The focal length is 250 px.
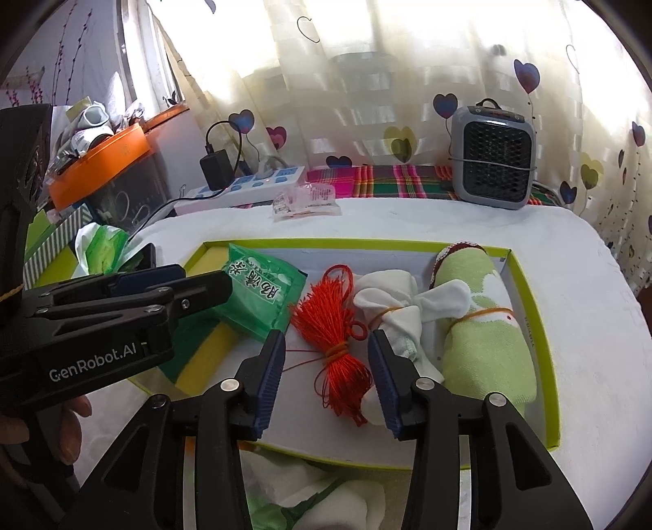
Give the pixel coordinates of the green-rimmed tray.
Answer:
(538,327)

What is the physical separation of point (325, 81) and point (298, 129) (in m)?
0.11

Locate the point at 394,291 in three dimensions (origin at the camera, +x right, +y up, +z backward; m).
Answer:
(0.042, -0.011, -0.146)

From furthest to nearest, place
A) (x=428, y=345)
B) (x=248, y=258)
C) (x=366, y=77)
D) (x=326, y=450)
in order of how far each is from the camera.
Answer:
(x=366, y=77) → (x=248, y=258) → (x=428, y=345) → (x=326, y=450)

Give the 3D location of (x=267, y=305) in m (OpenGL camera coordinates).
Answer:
(-0.039, -0.023, -0.171)

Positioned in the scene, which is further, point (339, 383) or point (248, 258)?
point (248, 258)

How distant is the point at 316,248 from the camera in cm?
20.1

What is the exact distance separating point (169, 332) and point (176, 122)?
0.56 meters

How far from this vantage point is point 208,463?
0.04 metres

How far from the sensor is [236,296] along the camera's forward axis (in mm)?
161

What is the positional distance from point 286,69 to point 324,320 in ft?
1.22

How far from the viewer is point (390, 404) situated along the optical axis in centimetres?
7.4

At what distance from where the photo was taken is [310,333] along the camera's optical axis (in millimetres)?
156

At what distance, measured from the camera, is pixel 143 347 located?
0.07m

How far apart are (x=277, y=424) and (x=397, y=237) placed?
19.7cm

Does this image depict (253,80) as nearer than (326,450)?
No

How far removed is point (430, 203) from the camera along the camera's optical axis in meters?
0.29

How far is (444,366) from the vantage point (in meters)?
0.12
